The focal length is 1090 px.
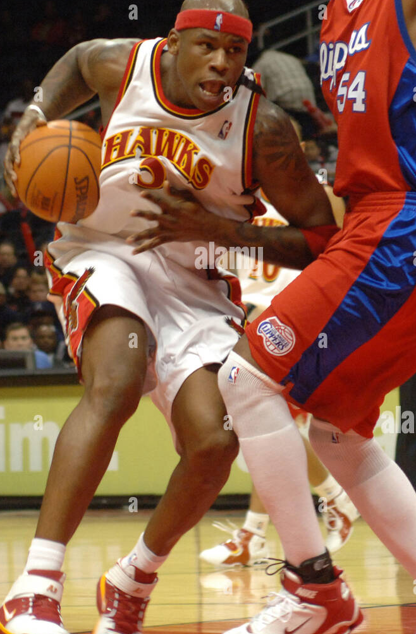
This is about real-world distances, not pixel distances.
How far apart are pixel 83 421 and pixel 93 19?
12349 millimetres

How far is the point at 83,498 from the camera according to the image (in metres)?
3.14

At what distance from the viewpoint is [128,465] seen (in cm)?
839

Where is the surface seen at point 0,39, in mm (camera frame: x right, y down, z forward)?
(-2863, -3830, 14994)

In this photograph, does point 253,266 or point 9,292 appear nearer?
point 253,266

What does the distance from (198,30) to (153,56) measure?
0.95 feet

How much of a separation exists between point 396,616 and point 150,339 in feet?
4.76

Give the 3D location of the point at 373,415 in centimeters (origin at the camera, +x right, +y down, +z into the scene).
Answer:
(48, 28, 316)

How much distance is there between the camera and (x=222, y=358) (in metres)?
3.55

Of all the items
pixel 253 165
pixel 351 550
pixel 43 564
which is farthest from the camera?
pixel 351 550

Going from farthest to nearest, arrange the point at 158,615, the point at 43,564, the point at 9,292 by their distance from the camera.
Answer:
the point at 9,292, the point at 158,615, the point at 43,564

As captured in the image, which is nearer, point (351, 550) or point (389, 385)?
point (389, 385)

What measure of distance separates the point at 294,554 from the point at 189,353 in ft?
2.56

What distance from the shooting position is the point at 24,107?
43.4 feet

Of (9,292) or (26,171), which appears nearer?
(26,171)

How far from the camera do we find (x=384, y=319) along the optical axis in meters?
2.95

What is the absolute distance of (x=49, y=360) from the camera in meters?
9.56

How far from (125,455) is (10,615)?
17.9 feet

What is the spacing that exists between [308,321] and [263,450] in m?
0.40

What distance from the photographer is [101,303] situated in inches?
132

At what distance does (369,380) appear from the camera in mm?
3003

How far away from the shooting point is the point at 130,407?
328 centimetres

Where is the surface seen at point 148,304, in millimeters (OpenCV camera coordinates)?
(-199, -41, 3639)
